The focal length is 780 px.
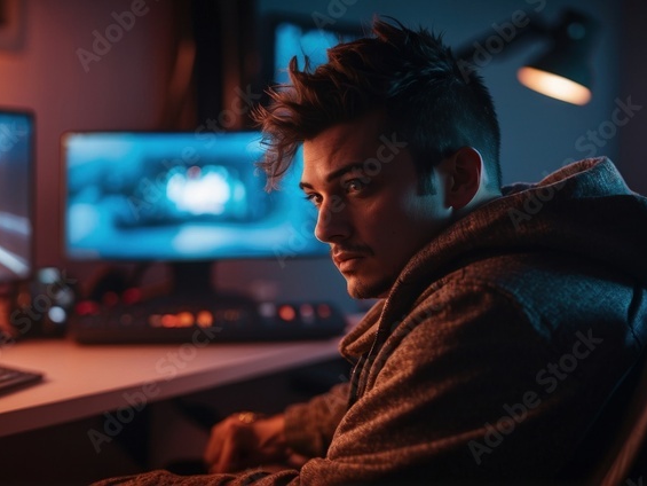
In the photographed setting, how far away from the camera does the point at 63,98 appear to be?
6.49 ft

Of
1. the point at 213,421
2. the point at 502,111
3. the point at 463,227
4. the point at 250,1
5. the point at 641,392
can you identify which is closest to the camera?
the point at 641,392

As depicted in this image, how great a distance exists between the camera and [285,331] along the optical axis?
5.30 feet

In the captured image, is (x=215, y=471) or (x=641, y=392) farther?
(x=215, y=471)

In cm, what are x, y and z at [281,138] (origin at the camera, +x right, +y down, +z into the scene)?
(-6, -14, 106)

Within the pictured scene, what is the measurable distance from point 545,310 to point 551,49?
112 cm

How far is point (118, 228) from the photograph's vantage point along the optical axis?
1806mm

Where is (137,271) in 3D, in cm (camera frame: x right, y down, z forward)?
(-48, 7, 199)

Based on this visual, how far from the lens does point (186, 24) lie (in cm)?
213

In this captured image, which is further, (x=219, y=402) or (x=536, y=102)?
(x=536, y=102)

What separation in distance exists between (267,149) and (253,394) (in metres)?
1.16

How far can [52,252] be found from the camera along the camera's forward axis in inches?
77.5

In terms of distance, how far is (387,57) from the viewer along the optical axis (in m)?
0.99

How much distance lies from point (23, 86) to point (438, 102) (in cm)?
129

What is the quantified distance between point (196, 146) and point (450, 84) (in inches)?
36.7

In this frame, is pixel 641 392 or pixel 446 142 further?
pixel 446 142

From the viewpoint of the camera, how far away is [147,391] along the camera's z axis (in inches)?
50.8

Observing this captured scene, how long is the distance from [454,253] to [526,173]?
6.74 feet

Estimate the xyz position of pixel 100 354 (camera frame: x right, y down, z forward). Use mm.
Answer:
(-439, 220, 1497)

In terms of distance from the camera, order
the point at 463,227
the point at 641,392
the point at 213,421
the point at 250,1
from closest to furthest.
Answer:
the point at 641,392
the point at 463,227
the point at 213,421
the point at 250,1

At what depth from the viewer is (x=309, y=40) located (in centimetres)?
225

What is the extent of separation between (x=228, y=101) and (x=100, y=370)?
100cm

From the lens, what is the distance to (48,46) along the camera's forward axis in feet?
6.37
